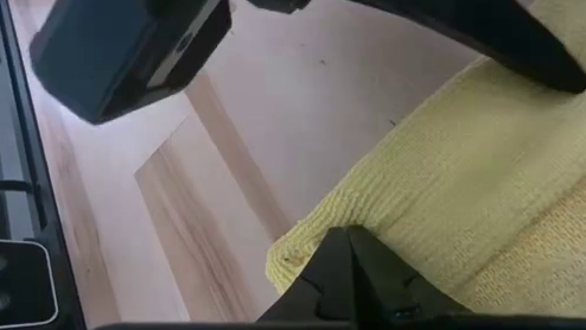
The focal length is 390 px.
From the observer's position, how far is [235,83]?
15.4 cm

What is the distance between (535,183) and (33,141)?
0.776 feet

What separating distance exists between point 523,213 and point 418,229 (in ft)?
0.084

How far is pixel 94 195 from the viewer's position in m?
0.178

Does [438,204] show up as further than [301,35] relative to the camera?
No

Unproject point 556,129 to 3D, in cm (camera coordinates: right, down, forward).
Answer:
(6.5, -0.9, 9.2)

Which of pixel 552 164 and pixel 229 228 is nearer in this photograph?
pixel 552 164

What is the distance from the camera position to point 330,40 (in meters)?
0.138

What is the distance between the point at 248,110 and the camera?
14.7cm

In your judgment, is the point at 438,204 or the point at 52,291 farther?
the point at 52,291

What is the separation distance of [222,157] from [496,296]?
0.330 feet

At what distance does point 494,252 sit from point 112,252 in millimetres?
143

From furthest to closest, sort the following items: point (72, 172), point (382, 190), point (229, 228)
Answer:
point (72, 172), point (229, 228), point (382, 190)

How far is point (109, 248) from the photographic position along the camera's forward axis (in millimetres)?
163

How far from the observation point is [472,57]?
11.1 cm

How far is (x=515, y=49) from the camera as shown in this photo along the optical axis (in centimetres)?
8.3

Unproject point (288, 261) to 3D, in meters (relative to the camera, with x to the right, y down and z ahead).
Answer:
(-0.001, 0.029, 0.116)

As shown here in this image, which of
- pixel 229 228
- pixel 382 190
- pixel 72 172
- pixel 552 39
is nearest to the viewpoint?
pixel 552 39

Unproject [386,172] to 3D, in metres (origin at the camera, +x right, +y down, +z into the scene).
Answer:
(0.027, 0.002, 0.109)

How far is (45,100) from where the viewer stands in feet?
0.733

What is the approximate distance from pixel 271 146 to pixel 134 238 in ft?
0.230

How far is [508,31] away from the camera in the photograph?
8.2 centimetres

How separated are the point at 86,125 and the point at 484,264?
0.190 meters
